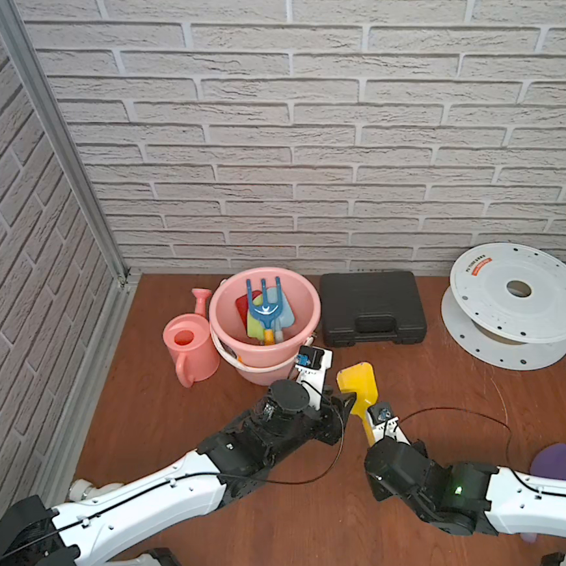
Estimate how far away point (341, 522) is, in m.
0.844
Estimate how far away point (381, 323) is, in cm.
105.7
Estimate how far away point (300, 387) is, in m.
0.630
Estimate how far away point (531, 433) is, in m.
0.955
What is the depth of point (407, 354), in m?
1.073
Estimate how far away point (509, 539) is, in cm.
83.0
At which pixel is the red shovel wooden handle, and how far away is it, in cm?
(242, 310), 100.0 cm
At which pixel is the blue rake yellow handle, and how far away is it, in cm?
(267, 317), 99.1 cm
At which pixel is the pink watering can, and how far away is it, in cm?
(197, 357), 94.5 cm
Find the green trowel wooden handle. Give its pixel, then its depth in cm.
(255, 327), 100.0 cm
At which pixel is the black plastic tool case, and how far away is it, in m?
(388, 306), 1.099 m
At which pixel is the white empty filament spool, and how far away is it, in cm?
(518, 307), 103.8 cm
